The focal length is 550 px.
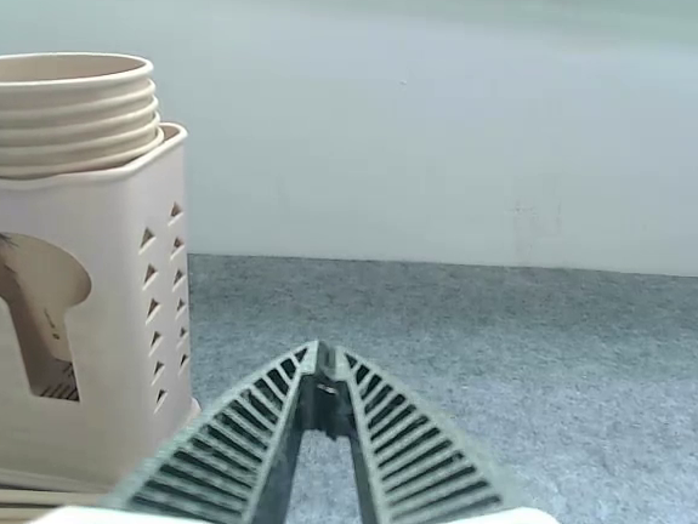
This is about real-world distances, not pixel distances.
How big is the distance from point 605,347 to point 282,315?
0.782 feet

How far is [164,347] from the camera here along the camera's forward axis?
0.246 meters

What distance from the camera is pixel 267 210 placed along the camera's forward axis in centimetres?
47.0

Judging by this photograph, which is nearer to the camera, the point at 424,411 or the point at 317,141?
the point at 424,411

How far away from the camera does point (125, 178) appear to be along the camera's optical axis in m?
0.190

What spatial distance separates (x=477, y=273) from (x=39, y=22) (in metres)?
0.395

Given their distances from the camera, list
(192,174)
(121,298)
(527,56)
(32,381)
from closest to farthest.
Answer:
(121,298), (32,381), (527,56), (192,174)

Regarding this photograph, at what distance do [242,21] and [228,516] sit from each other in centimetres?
38.8

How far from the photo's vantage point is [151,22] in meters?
0.397

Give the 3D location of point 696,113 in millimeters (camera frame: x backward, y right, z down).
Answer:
(-441, 284, -122)

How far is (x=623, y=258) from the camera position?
0.506m

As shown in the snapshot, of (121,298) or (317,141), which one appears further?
(317,141)

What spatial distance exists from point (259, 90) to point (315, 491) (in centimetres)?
29.4

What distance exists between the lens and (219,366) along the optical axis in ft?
1.140

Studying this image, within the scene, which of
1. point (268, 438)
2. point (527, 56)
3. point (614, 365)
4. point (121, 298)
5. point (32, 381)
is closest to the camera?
point (268, 438)

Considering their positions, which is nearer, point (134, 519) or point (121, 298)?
point (134, 519)

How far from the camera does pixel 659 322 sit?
43.9 centimetres

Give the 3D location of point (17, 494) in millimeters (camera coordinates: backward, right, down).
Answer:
(-250, -148, 104)

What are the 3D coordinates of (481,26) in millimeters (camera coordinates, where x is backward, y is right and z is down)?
(-406, 99, -177)

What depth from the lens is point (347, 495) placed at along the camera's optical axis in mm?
267

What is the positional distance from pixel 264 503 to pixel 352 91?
14.99 inches

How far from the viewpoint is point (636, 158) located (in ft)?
1.503

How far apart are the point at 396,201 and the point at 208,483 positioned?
400 millimetres
